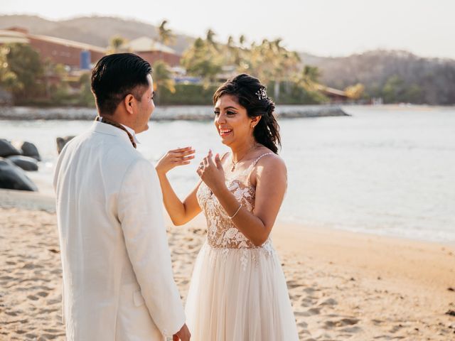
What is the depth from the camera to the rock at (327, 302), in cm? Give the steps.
Opposite edges: (317, 302), (337, 303)
Actual size parallel to the image plane ≈ 19.4 cm
Size in the image = √((337 − 317)² + (303 − 302)²) = 20 px
Focal length ≈ 540 px
Distance from the camera = focal length × actual size / size in the image = 540 × 19.4 / 20 = 523.8 cm
